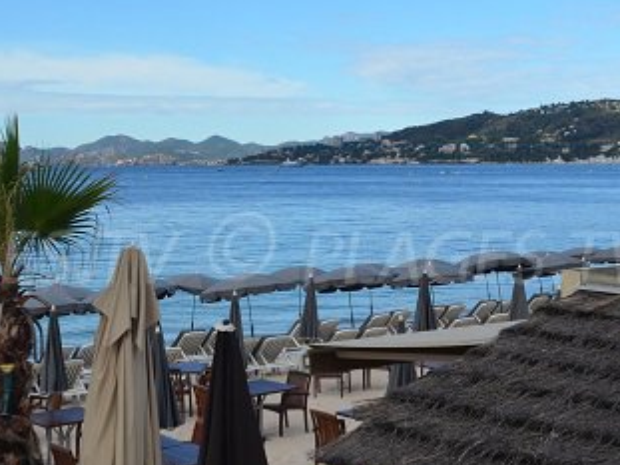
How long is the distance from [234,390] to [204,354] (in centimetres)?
1192

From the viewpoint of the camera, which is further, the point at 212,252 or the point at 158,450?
the point at 212,252

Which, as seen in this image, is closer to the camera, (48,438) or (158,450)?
(158,450)

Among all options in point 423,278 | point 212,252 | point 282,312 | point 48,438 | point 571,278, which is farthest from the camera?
point 212,252

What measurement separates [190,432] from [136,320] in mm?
7353

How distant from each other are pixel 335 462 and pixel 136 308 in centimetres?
253

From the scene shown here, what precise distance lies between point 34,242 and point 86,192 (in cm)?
48

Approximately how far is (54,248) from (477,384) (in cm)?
323

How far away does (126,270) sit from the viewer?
24.9 ft

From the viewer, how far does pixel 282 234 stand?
7508 centimetres

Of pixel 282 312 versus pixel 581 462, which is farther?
pixel 282 312

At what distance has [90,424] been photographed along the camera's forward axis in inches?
309

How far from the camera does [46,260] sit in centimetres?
796

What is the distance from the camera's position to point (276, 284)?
2109cm

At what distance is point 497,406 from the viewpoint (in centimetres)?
568

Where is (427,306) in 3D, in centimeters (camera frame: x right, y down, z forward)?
(145, 91, 1480)

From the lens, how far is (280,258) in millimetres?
60469

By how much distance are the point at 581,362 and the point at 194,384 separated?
405 inches

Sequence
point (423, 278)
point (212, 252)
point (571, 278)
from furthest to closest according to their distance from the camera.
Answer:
point (212, 252) → point (423, 278) → point (571, 278)

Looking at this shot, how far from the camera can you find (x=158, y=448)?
804 cm

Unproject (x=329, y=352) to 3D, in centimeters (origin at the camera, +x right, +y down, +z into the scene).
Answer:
(13, 75, 750)

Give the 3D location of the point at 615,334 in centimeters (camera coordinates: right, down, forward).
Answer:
(157, 52, 616)

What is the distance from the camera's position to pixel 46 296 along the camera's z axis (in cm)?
1822
